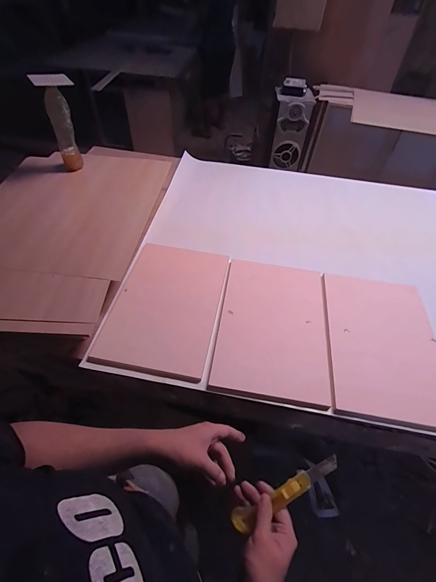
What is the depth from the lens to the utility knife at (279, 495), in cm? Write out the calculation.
Edge pixels: (236, 529), (335, 454)
Physical size parallel to the image plane ≈ 20.3 cm
Size in pixels = √((335 - 236)² + (529 - 454)²) = 124 px
Focal length ≈ 280 px
Distance = focal length · physical size / size in pixels = 280 · 20.3 / 124 = 45.8 cm
